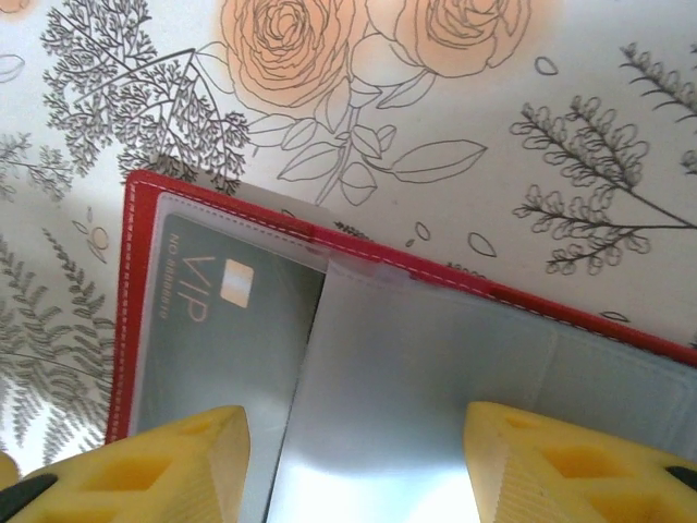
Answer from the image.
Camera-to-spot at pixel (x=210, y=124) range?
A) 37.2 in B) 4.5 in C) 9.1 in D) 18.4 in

B)

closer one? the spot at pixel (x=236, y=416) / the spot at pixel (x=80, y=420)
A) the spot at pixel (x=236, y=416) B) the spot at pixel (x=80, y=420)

A)

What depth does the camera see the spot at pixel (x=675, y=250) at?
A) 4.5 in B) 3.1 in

B)

